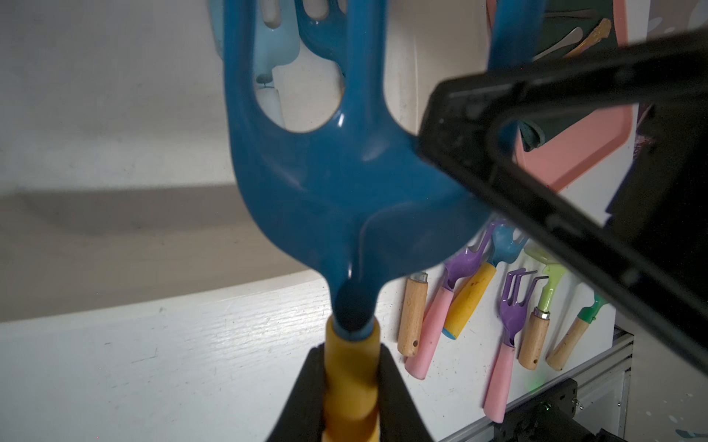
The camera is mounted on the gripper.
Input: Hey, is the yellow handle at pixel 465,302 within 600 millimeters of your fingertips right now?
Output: yes
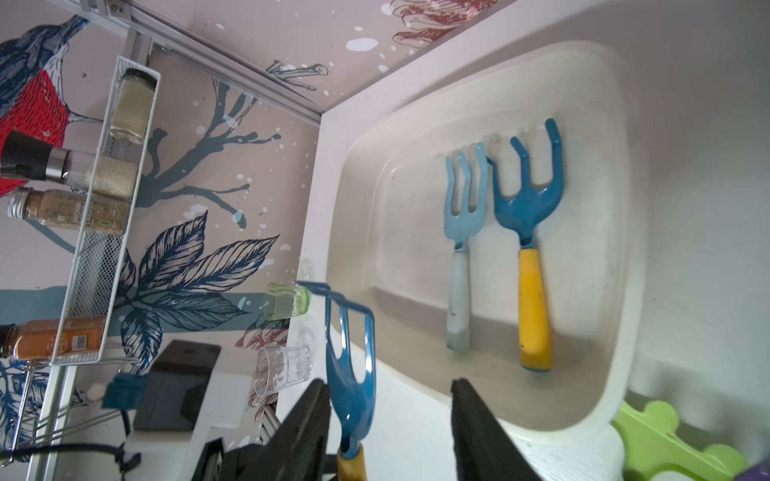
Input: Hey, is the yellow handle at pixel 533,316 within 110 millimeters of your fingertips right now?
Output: no
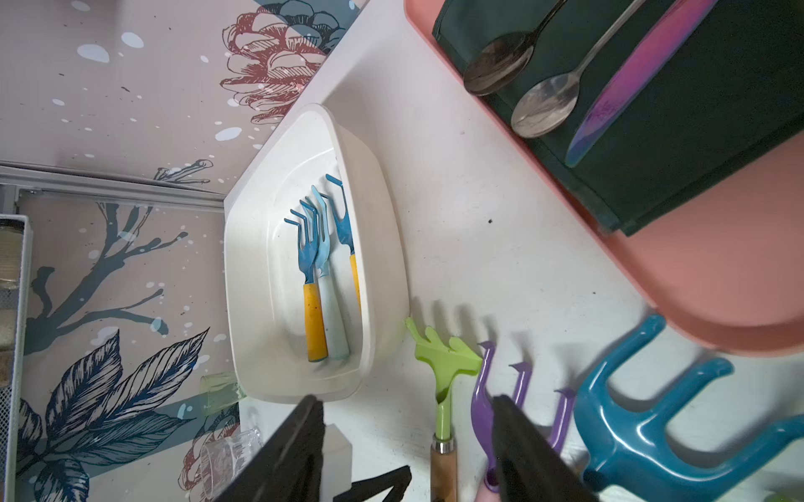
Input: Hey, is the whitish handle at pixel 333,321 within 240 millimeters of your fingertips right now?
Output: no
